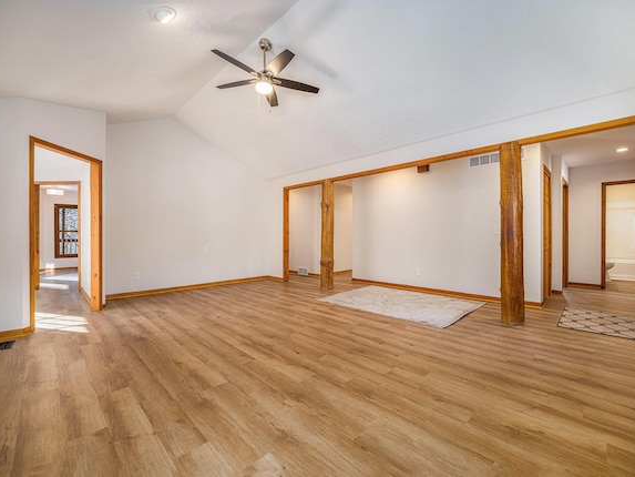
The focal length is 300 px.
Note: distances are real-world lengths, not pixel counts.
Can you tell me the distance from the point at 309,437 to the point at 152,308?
3998 millimetres

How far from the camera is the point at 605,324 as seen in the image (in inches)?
144

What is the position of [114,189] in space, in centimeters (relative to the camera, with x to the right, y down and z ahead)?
(-372, -91, 561)

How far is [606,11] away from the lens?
2371 millimetres

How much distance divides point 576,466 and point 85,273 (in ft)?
23.7

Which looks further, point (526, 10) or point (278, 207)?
point (278, 207)

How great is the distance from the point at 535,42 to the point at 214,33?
10.7 ft

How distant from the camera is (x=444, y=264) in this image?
5.57 meters

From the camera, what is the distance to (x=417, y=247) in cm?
600

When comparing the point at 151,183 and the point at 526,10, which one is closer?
the point at 526,10

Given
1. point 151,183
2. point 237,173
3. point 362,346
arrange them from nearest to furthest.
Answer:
point 362,346
point 151,183
point 237,173

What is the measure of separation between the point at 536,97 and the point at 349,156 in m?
3.00

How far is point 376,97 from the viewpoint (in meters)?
4.01

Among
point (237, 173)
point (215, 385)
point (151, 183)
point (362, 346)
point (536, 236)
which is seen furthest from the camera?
point (237, 173)

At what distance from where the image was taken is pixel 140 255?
5878 mm

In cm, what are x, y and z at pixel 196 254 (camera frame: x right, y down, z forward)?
(-262, 35, 659)

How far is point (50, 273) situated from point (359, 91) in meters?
10.3

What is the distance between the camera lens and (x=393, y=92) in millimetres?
3848

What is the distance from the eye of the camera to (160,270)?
6105 mm

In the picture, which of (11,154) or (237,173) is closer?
(11,154)

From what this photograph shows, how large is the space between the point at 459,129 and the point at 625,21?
5.95ft

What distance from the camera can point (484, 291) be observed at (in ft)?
16.5

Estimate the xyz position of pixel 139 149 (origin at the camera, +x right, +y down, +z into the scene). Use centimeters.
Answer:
(-341, -171, 584)
